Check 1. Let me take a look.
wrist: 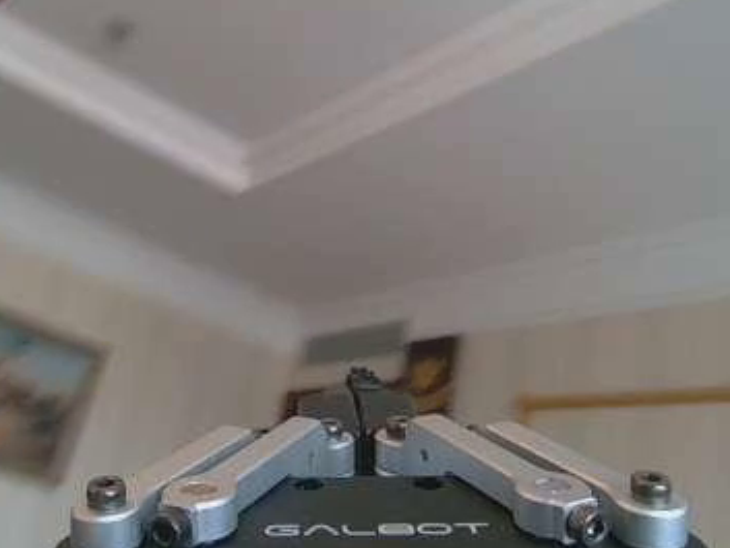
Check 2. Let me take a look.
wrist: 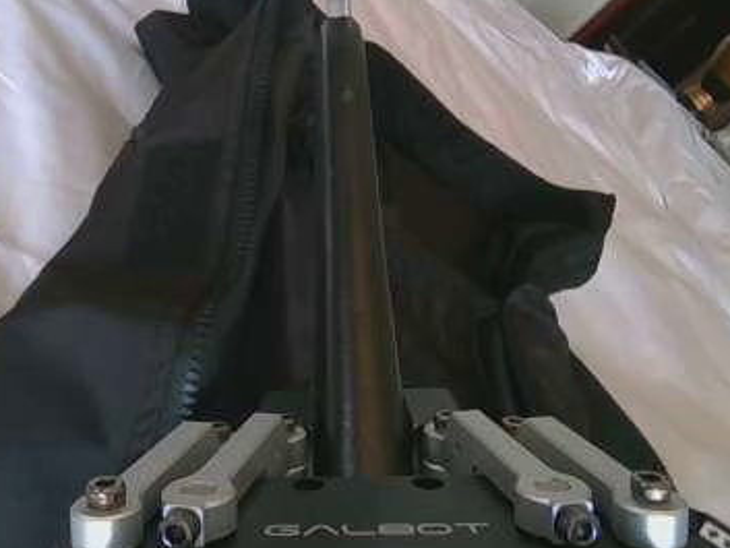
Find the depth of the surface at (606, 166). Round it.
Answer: Approximately 4 feet.
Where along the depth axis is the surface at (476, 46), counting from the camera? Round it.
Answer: Approximately 4 feet.
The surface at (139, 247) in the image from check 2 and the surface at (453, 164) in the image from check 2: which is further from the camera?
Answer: The surface at (453, 164) in the image from check 2.
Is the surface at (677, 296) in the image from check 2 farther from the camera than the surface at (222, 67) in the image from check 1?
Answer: No.
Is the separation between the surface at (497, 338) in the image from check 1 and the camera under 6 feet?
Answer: No.
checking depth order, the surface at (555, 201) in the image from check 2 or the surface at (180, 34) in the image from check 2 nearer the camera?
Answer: The surface at (180, 34) in the image from check 2.
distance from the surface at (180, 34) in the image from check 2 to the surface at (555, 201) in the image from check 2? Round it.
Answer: Approximately 1 foot.
